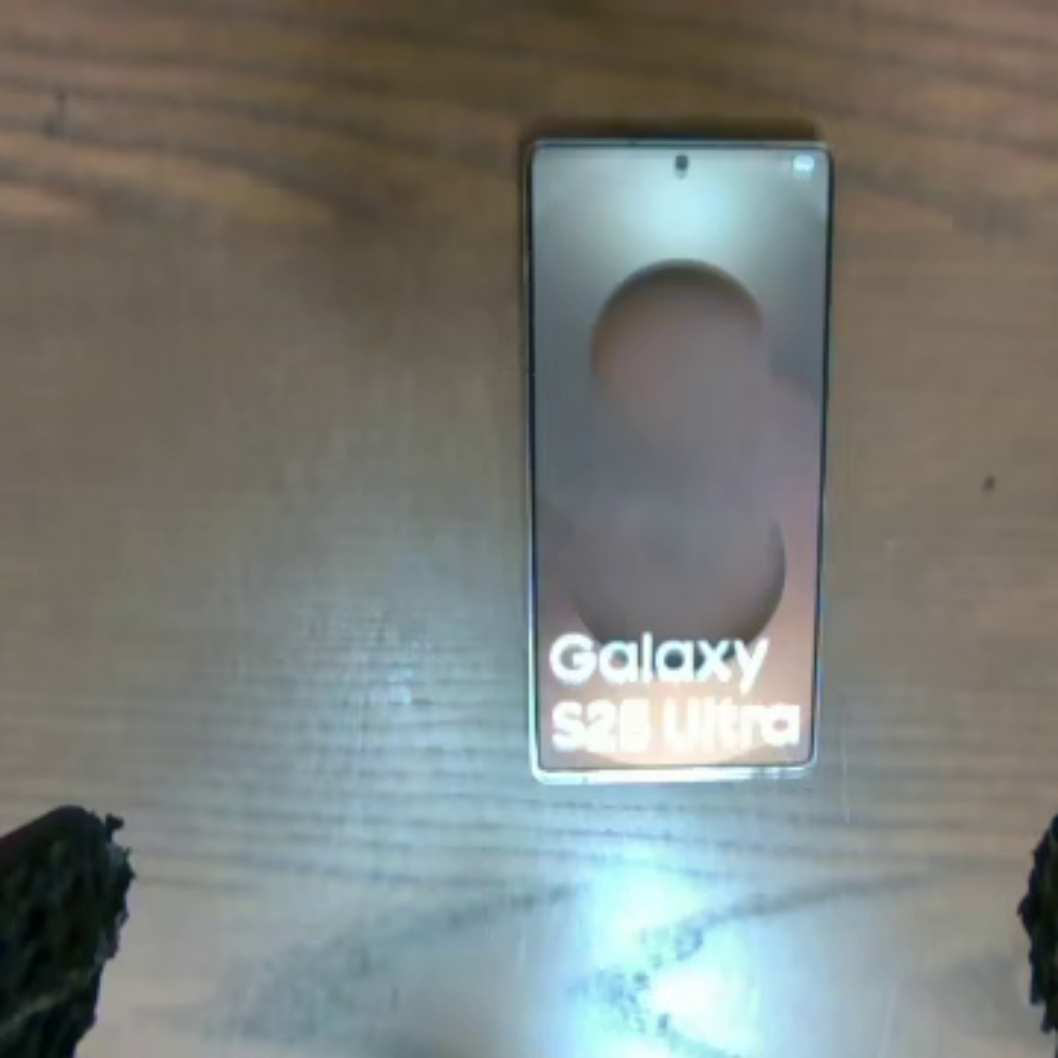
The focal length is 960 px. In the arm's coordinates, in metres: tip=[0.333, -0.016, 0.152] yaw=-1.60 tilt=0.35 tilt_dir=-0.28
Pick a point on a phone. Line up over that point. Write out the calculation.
Phone: at (677, 224)
Going straight down, the gripper lands at: (526, 589)
Error right in the picture: about 0.037 m
Error up in the picture: about 0.091 m
Picture right, in the arm's axes = (cos(yaw), sin(yaw)) = (cos(-1.60), sin(-1.60)) = (-0.029, -1.000)
Picture up, in the arm's axes = (-sin(yaw), cos(yaw)) = (1.000, -0.029)
Move = error right * picture right + error up * picture up = 0.037 * (-0.029, -1.000) + 0.091 * (1.000, -0.029) = (0.090, -0.040) m
Goal = tip + move = (0.333, -0.016) + (0.090, -0.040) = (0.423, -0.056) m
Distance to move = sqrt(0.090^2 + (-0.040)^2) = 0.098 m
Lined up to begin with (within 0.02 m)? 0.098 >= 0.02, so no
